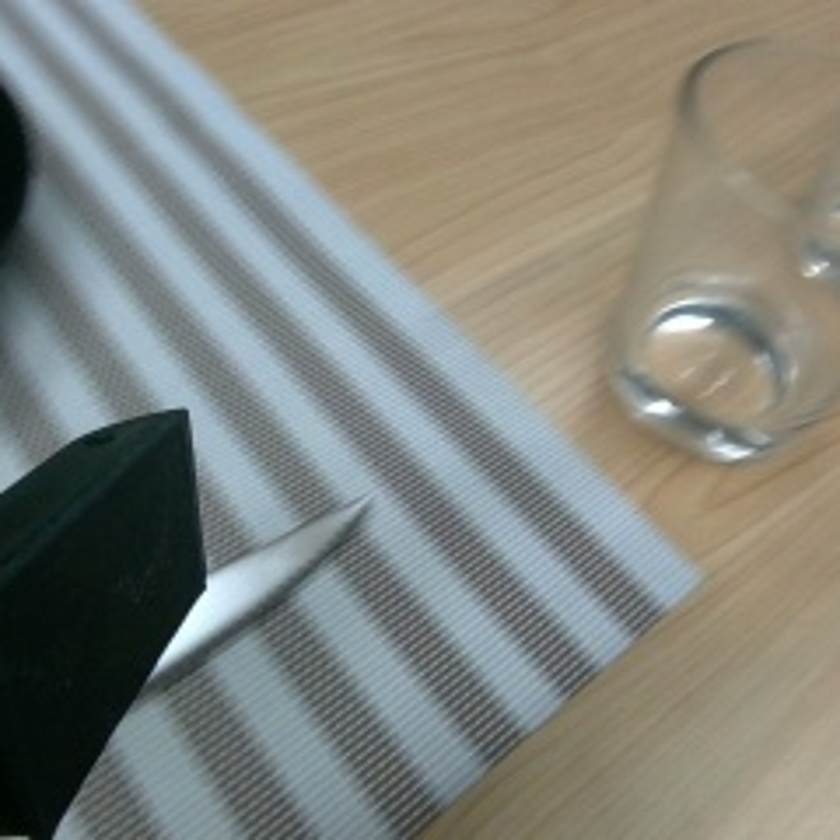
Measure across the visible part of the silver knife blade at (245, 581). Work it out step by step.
True span: about 1.4 cm
Endpoints: (232, 564), (269, 612)
Span in pixels = sqrt((269 - 232)^2 + (612 - 564)^2) = 61 px
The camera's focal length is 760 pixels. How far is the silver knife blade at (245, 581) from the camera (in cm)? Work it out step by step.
Distance = focal length * true span / span in pixels = 760 * 1.4 / 61 = 17.4 cm
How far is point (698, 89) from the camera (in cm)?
17.1
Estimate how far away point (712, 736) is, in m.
0.168
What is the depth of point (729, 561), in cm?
19.4
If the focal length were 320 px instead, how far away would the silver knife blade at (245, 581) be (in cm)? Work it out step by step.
Distance = focal length * true span / span in pixels = 320 * 1.4 / 61 = 7.3 cm
